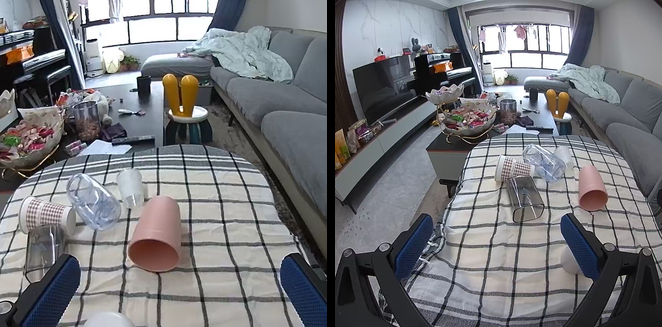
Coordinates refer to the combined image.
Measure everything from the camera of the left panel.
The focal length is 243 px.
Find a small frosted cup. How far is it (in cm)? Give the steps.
Position in the image: (131, 188)
Edges: (126, 168), (137, 208)
Apparent span = sqrt((137 - 126)**2 + (208 - 168)**2) = 41 px
Physical span ~ 8.0 cm
Distance = focal length * physical span / apparent span = 243 * 8.0 / 41 = 47.4 cm
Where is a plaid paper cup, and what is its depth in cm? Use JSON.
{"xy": [47, 214], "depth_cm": 36.1}
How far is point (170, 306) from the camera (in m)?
0.30
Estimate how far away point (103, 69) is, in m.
4.18
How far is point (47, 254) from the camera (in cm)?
29.9
